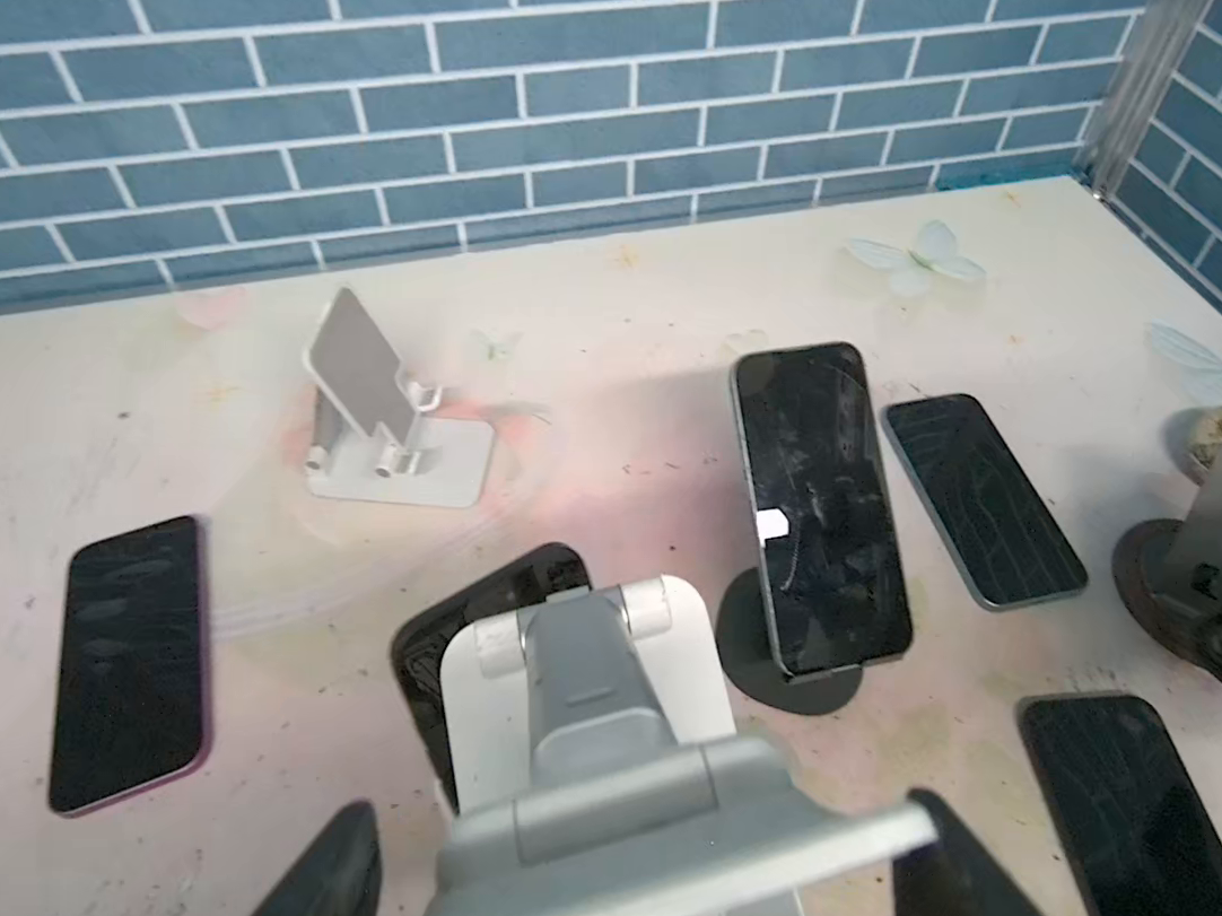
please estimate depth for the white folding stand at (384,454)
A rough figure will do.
462 millimetres
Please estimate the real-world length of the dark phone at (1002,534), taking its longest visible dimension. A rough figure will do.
143 millimetres
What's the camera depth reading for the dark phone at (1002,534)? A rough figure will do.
469 millimetres
